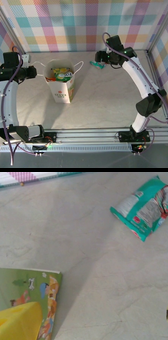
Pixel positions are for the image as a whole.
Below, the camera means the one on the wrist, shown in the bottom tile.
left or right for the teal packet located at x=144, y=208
The answer is right.

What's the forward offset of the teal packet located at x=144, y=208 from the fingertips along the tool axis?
28.9 centimeters.

